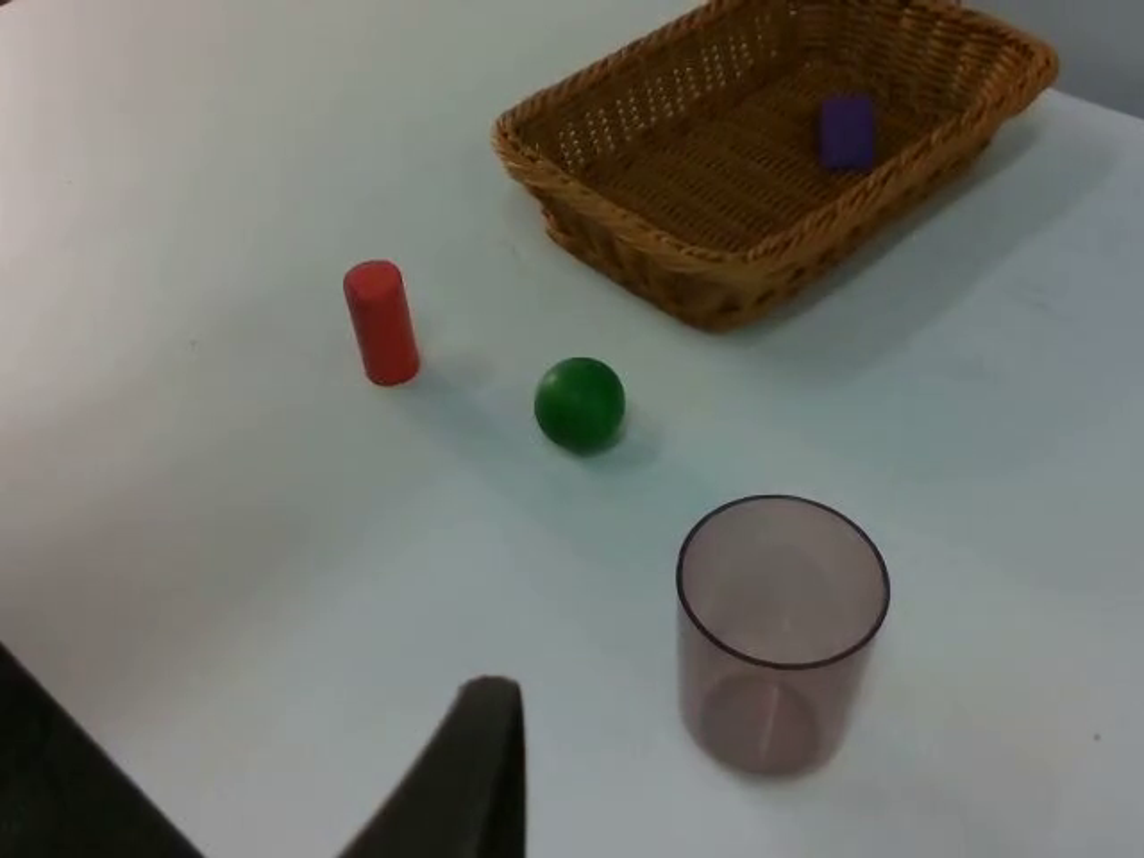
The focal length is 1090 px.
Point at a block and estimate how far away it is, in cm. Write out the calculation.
Position in the image: (846, 129)
Edges: (847, 93), (847, 172)
Size in the image = 172 - 93 = 79 px
Real size: about 4.7 cm
Distance from the camera = focal length * real size / size in the image = 1090 * 4.7 / 79 = 64.8 cm
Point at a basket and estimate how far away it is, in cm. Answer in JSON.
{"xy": [644, 260], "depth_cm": 56.5}
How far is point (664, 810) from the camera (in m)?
0.410
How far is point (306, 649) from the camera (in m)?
0.466
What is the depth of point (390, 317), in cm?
53.9
